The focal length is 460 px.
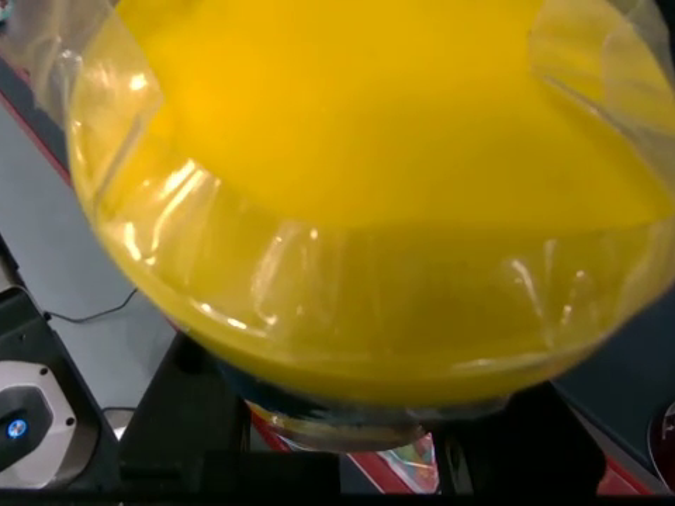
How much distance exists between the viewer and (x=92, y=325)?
1219 mm

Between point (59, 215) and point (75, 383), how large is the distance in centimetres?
119.1

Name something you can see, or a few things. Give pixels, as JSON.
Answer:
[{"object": "yellow-lidded can", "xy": [408, 211]}]

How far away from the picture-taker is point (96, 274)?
1299mm

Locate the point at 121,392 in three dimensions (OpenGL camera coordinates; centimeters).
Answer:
(-54.7, -35.6, -112.5)

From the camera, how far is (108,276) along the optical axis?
4.260 feet

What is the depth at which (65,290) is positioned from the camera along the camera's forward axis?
1274mm

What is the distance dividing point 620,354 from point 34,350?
486 millimetres

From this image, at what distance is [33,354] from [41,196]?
4.079 feet

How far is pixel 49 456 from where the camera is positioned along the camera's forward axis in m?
0.384

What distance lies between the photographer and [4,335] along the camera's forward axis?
43.9 cm

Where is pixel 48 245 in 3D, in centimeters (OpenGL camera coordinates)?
(-89.0, 2.3, -134.6)

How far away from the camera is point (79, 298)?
4.139 ft

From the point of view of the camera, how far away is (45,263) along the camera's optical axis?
1.316 meters
